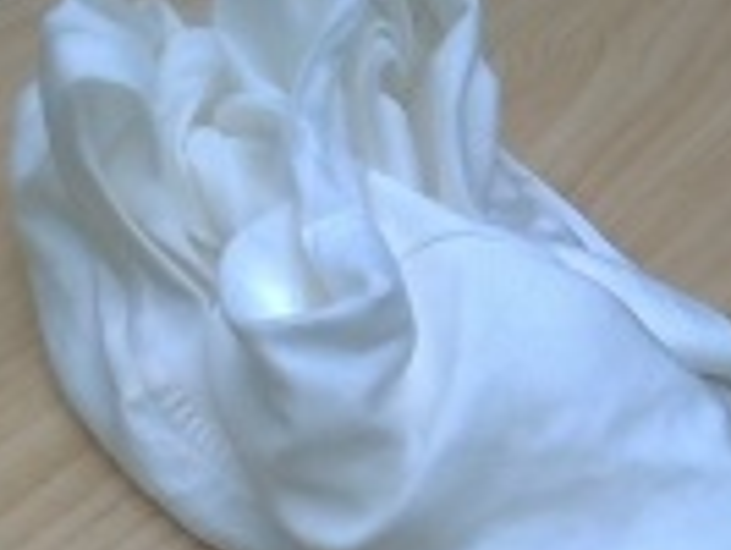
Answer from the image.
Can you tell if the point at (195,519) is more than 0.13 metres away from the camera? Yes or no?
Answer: Yes.
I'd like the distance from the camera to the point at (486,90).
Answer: Approx. 0.287 metres.
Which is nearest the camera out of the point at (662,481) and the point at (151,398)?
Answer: The point at (662,481).
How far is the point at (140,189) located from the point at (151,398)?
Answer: Approx. 0.049 metres.
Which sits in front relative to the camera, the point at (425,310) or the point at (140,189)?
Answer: The point at (425,310).
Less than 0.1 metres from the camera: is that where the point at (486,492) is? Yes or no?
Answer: No.
